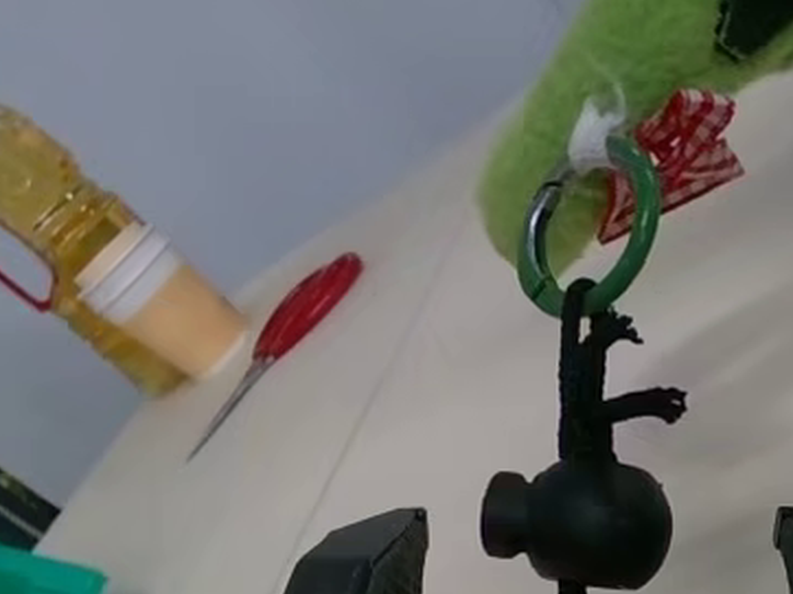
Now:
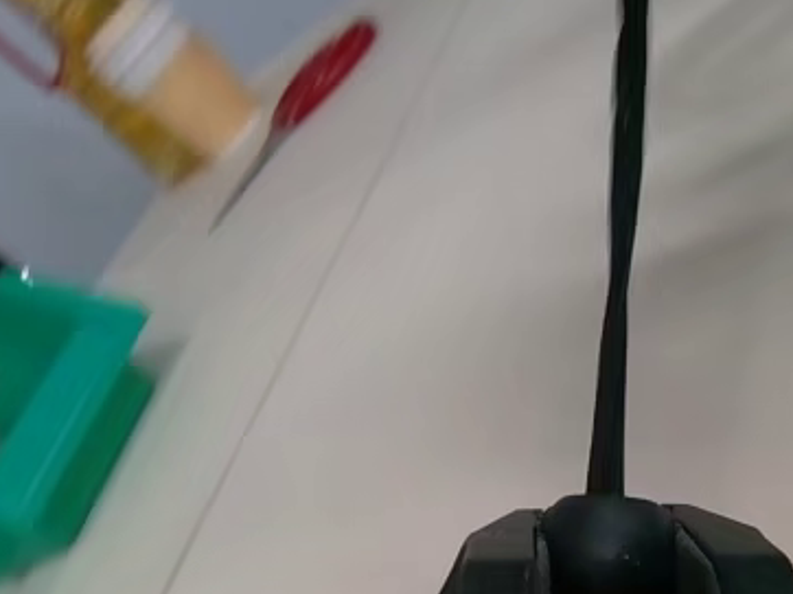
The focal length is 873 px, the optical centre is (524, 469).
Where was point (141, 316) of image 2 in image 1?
[98, 581]
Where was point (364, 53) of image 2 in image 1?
[348, 291]
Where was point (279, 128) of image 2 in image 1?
[260, 360]
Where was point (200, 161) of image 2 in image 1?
[185, 376]
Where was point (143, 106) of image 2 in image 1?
[130, 328]
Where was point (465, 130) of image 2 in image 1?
[440, 407]
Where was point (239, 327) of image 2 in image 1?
out of view
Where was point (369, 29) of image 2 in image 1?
[355, 265]
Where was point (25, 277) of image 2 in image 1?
out of view
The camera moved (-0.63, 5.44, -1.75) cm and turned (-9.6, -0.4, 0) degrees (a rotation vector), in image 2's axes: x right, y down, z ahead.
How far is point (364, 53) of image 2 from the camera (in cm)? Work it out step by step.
In image 1: (348, 291)
Lens distortion: small
Corrected for the turn = (348, 291) rotated by (9.6, 0.4, 0) degrees = (346, 132)
Parallax in y = 132 - 53 = 79 px
Pixels from centre = 132 - 469 = -337 px
Depth = (focal length · move down - pixels from centre · move ahead) / parallax = (873 · 5.44 - (-337) · (-1.75)) / 79 = (4749.12 - 589.75) / 79 = 4159.37 / 79 = 52.7 cm
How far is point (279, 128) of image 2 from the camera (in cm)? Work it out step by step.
In image 1: (260, 360)
Lens distortion: small
Corrected for the turn = (260, 360) rotated by (9.6, 0.4, 0) degrees = (257, 207)
Parallax in y = 207 - 128 = 79 px
Pixels from centre = 207 - 469 = -262 px
Depth = (focal length · move down - pixels from centre · move ahead) / parallax = (873 · 5.44 - (-262) · (-1.75)) / 79 = (4749.12 - 458.5) / 79 = 4290.62 / 79 = 54.3 cm
